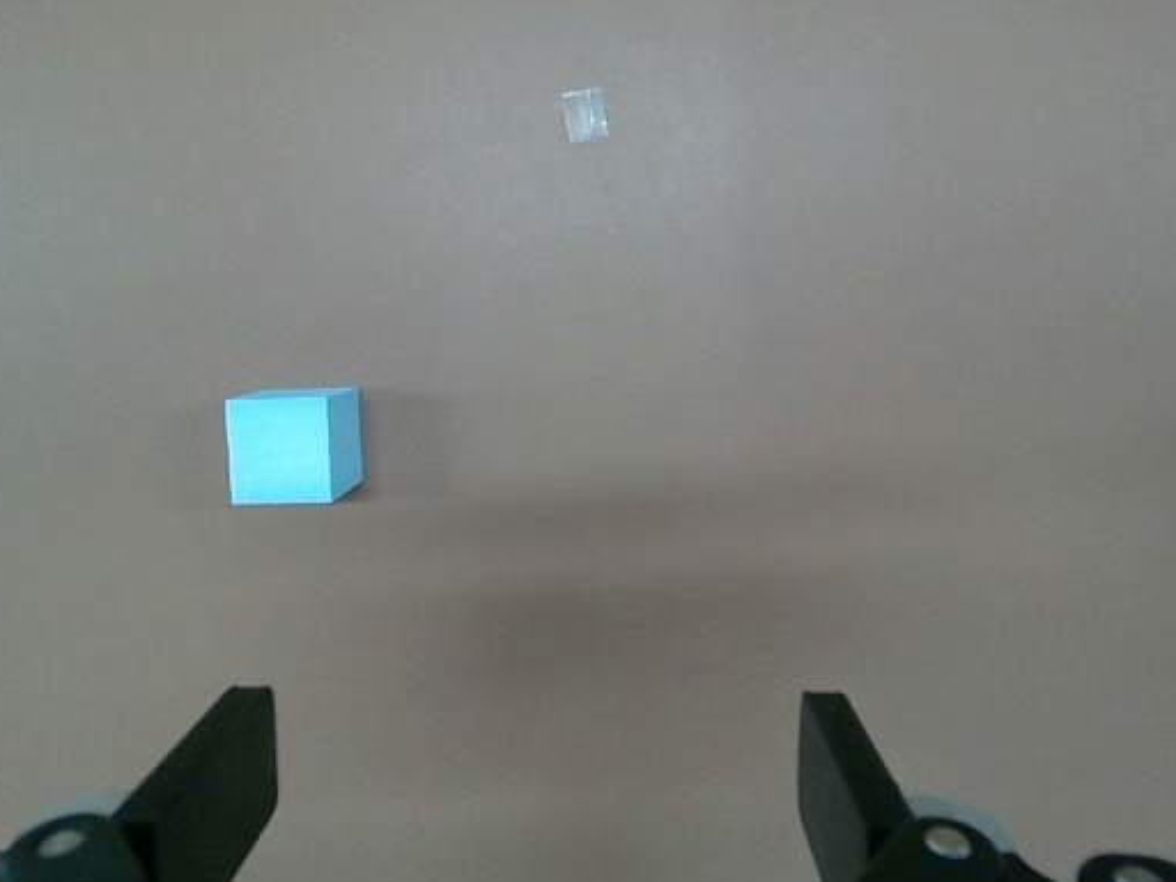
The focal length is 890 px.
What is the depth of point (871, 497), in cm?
55.5
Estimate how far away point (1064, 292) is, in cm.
53.5
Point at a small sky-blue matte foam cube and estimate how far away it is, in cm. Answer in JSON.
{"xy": [292, 437], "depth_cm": 51.0}
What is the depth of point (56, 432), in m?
0.567
